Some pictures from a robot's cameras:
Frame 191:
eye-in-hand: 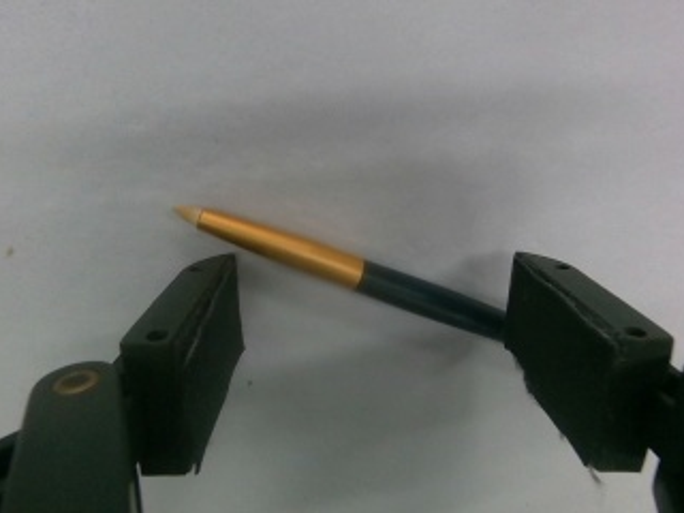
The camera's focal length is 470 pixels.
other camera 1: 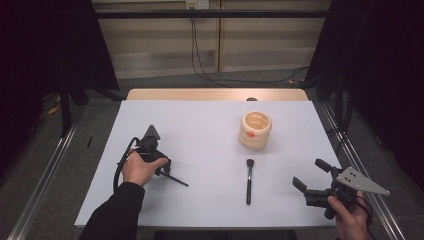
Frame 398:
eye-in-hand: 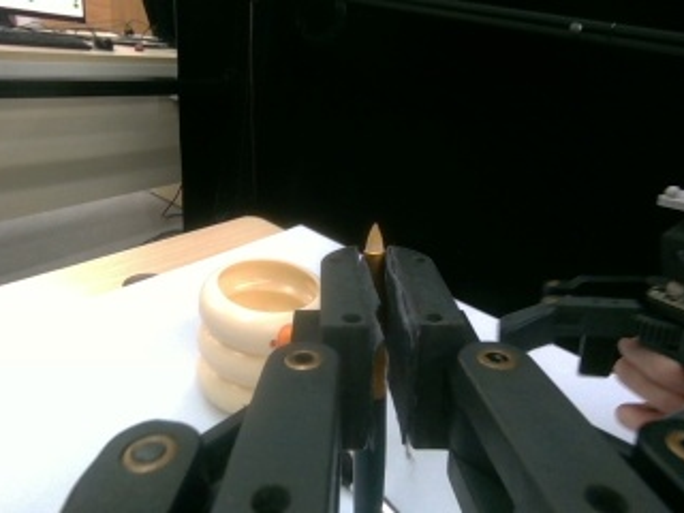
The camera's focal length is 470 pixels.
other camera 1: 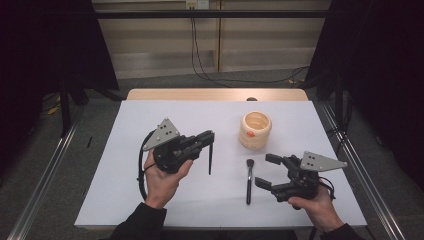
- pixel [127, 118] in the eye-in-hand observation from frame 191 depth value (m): 0.091
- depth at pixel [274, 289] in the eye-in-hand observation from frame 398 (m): 0.380
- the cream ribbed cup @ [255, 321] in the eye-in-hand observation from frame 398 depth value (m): 0.317
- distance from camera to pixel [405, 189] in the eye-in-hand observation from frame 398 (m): 1.338
